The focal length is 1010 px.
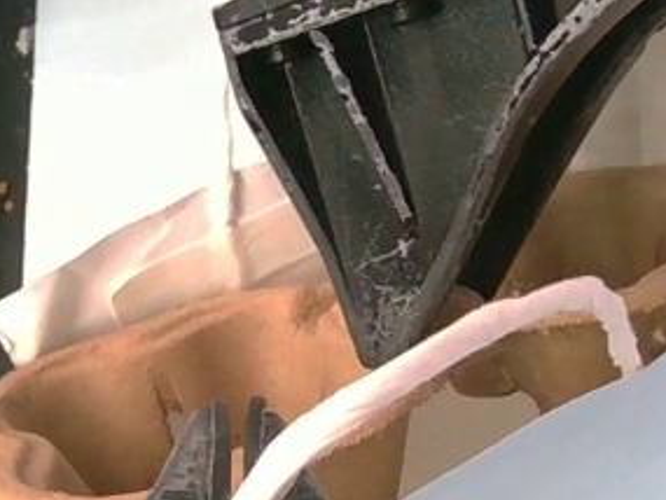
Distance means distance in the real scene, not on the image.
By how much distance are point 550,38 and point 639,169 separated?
0.386 feet

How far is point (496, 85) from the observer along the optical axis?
7.56 inches

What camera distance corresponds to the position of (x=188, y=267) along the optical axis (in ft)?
0.885

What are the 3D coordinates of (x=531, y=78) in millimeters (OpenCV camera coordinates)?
(34, -30, 183)

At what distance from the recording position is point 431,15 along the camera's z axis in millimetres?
193

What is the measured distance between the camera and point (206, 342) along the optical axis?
26.0cm

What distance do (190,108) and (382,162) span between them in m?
0.341

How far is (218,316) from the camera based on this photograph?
0.262 metres

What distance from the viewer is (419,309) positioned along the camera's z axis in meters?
0.220

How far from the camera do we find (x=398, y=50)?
0.201 m

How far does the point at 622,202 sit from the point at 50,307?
15.7 centimetres

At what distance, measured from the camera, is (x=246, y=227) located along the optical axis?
0.905 ft

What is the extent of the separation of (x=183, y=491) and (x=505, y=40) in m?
0.113

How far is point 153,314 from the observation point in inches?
10.41

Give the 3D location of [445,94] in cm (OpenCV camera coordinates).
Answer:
(2.1, -3.0, 19.9)

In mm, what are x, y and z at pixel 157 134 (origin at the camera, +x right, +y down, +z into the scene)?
(-93, -60, 528)
